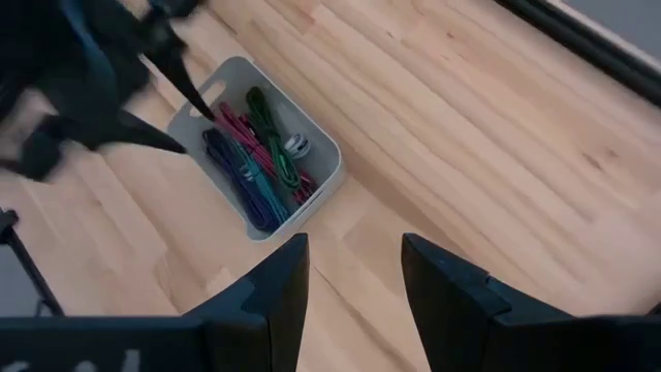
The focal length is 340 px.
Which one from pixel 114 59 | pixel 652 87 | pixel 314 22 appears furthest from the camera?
pixel 314 22

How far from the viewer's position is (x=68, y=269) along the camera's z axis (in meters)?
0.508

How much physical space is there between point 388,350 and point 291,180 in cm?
22.4

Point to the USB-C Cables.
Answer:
(253, 155)

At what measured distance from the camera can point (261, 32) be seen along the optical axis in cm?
49.1

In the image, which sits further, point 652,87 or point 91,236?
point 91,236

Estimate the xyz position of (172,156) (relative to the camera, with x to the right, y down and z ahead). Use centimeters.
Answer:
(-22.8, -4.7, 49.4)

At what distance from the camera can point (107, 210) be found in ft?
1.665

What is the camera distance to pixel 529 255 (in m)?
0.361

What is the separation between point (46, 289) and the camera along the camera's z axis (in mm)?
512

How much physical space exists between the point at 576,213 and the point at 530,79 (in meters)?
0.162

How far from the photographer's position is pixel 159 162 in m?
0.498

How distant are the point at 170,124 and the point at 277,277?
0.387 meters

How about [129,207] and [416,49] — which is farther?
[129,207]

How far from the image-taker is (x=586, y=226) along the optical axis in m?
0.353

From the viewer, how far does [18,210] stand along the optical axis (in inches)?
21.69

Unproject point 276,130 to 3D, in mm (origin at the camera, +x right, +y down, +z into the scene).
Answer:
(-64, -72, 421)

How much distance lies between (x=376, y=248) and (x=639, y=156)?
0.974 feet
